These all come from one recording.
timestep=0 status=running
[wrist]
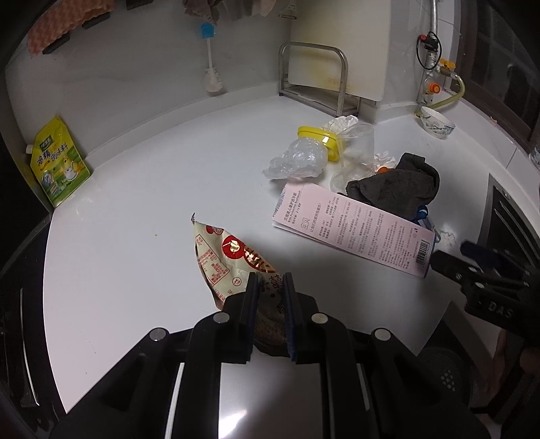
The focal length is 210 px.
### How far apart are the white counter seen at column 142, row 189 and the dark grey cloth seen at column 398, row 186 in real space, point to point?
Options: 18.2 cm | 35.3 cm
35.3 cm

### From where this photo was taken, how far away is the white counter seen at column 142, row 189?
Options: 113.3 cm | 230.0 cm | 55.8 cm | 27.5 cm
27.5 cm

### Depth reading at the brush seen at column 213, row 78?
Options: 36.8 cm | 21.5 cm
36.8 cm

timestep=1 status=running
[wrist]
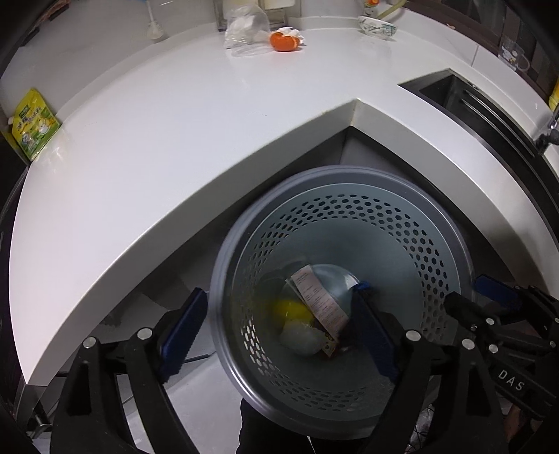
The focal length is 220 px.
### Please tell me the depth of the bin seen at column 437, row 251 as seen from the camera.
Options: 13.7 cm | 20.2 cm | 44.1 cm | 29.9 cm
20.2 cm

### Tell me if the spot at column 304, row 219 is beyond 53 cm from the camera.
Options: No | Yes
No

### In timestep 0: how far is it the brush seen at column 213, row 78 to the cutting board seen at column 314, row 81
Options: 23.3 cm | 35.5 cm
23.3 cm

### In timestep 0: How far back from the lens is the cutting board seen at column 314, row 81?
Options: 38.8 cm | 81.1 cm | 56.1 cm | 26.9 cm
38.8 cm

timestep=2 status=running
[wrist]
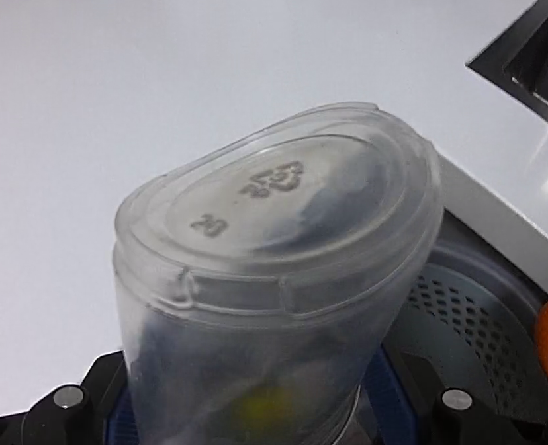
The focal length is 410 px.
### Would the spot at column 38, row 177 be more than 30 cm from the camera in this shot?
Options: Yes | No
No

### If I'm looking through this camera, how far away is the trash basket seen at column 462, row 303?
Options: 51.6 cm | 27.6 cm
27.6 cm

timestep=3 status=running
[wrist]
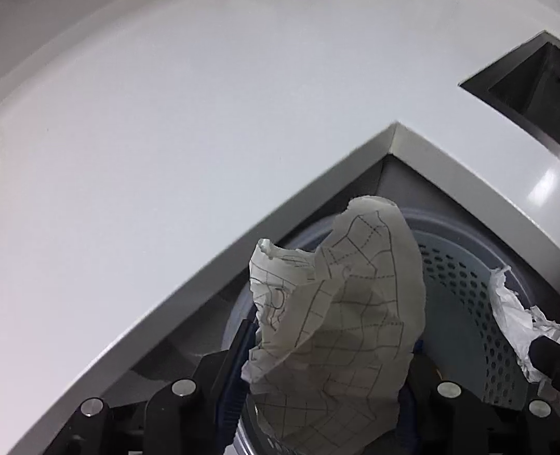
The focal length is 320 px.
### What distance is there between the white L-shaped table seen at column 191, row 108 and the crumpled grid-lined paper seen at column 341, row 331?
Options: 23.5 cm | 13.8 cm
23.5 cm

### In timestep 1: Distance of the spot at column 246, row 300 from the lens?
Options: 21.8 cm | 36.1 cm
21.8 cm

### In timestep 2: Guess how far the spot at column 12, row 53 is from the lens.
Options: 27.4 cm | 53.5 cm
27.4 cm

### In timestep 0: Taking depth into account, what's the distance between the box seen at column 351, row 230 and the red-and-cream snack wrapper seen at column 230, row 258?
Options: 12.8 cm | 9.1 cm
12.8 cm

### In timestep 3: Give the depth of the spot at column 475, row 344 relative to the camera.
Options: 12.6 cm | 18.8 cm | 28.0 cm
28.0 cm

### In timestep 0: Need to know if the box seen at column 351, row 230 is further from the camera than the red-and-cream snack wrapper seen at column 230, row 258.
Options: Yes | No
Yes

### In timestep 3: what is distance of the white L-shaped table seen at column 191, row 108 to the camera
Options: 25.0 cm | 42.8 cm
25.0 cm

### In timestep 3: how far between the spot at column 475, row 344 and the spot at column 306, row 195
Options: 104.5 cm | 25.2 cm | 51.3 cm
25.2 cm

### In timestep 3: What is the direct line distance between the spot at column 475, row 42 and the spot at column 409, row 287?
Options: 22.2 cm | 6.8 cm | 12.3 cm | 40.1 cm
40.1 cm

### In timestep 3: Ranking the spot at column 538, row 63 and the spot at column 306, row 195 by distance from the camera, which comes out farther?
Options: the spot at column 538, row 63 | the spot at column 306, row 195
the spot at column 538, row 63

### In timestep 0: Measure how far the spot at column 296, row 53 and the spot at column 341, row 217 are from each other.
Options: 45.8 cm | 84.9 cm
45.8 cm

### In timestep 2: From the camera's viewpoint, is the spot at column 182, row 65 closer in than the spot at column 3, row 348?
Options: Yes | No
No

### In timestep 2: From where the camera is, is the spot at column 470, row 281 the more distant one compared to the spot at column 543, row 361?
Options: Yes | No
Yes

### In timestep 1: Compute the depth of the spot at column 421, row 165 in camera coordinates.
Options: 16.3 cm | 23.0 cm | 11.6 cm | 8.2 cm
16.3 cm

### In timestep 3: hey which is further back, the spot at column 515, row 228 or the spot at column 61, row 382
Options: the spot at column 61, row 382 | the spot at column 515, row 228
the spot at column 515, row 228

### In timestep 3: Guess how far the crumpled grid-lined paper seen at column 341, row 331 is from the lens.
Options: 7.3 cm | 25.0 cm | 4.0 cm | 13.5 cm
7.3 cm

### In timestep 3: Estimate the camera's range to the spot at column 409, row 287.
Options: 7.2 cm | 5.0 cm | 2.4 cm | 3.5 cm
7.2 cm

